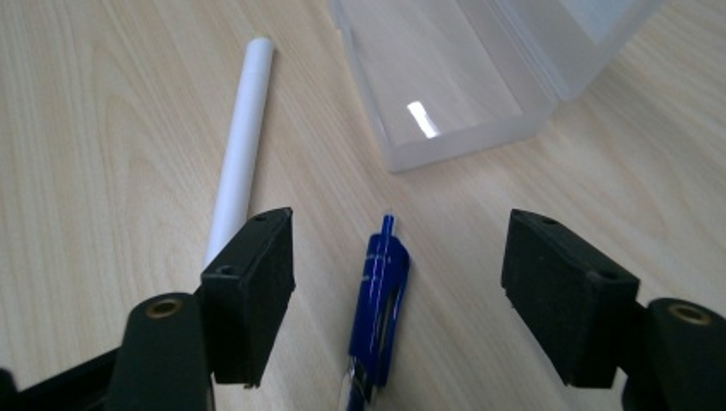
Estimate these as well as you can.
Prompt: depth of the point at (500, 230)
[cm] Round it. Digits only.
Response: 14

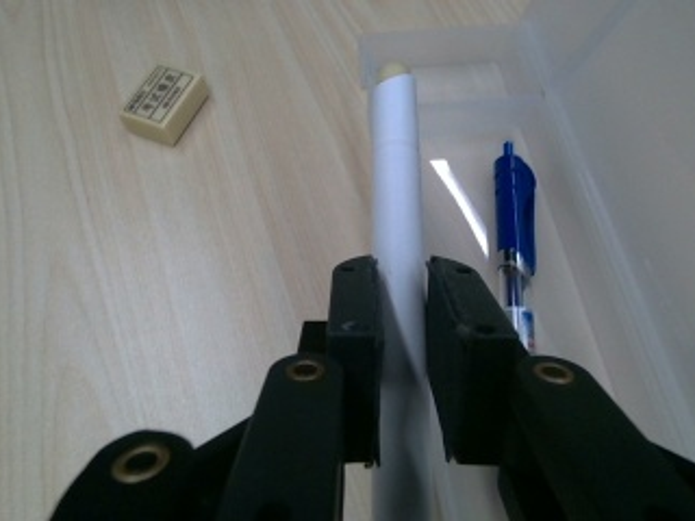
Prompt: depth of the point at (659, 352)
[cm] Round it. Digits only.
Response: 15

